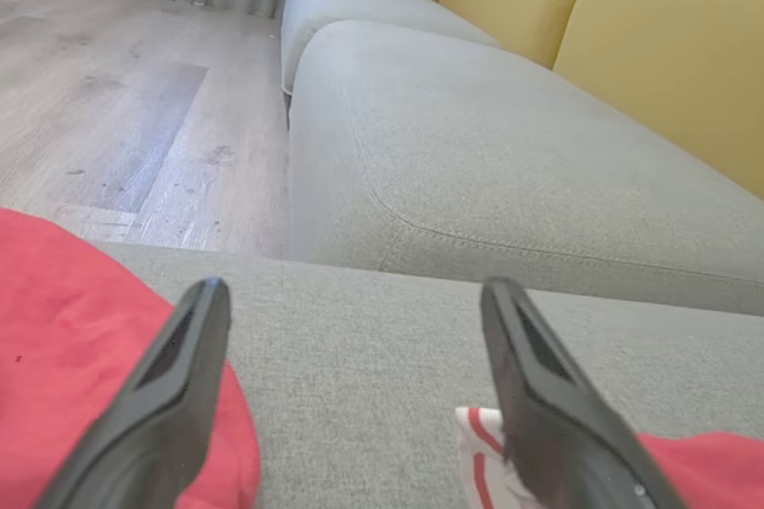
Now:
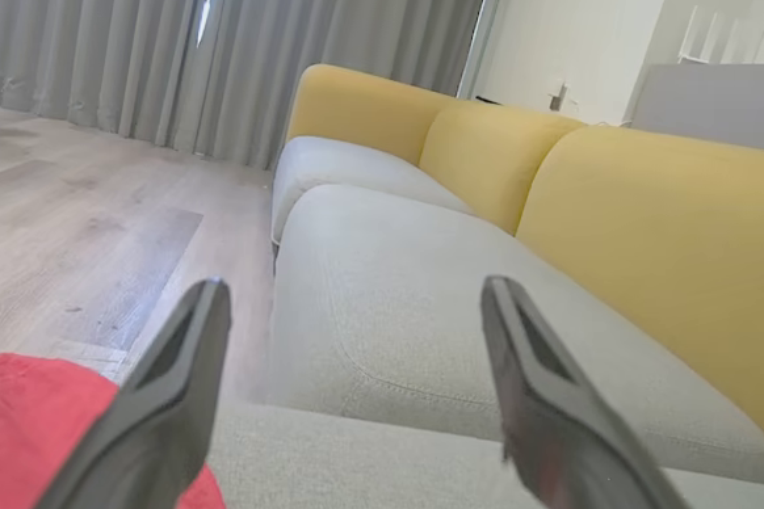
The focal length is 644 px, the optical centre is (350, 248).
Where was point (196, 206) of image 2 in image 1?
[199, 59]
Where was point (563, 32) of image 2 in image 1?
out of view
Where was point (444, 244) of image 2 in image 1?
[480, 78]
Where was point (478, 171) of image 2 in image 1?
[508, 0]
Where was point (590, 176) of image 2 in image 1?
out of view
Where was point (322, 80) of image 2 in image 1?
out of view
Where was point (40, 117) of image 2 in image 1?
out of view
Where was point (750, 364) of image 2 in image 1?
out of view
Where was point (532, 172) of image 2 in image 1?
out of view
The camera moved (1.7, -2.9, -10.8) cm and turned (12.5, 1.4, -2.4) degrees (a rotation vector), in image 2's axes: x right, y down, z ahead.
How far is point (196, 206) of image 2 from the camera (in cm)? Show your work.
Same point in image 1: (199, 59)
Lens distortion: small
With the camera's turn undone = (199, 59) rotated by (-12.5, -1.4, 2.4) degrees = (193, 198)
Disparity in y = 198 - 206 = -8 px, too small to triangulate
Depth by eye ≈ 246.9 cm
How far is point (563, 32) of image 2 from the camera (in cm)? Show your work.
Same point in image 1: out of view, so can't triangulate
Depth by eye ≈ 244.4 cm
